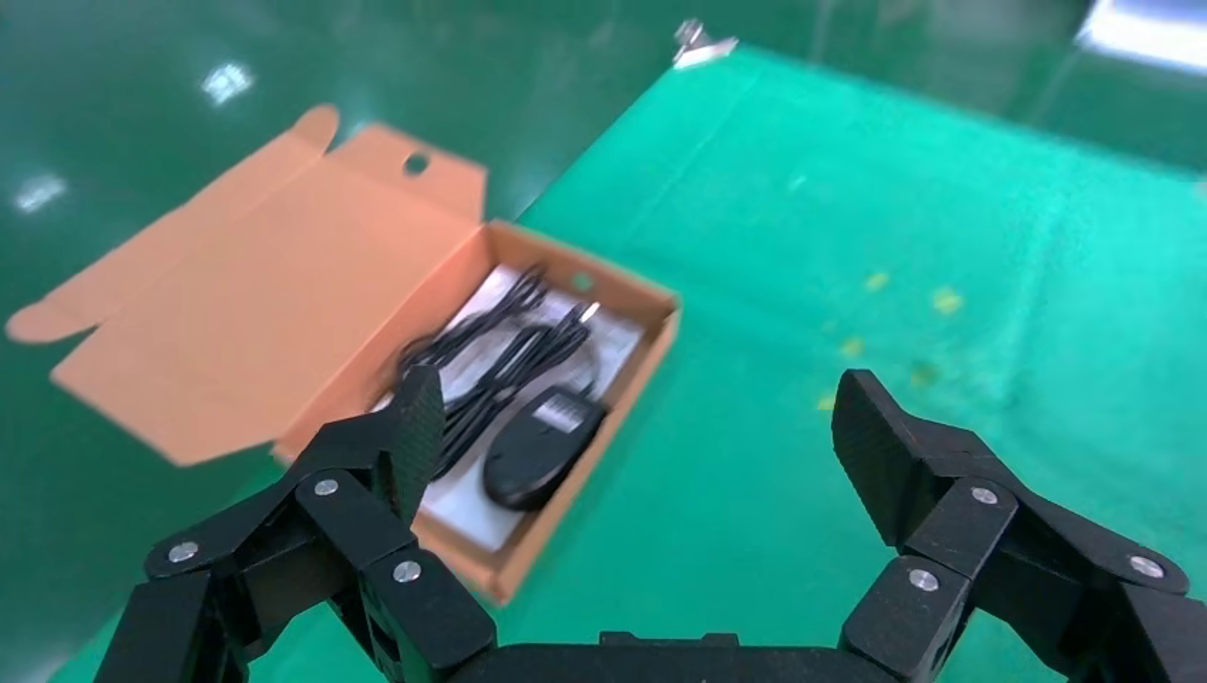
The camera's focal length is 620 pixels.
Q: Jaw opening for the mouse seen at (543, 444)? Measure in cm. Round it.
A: Around 5 centimetres, I'd say.
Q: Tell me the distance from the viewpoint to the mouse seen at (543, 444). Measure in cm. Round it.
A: Around 39 centimetres.
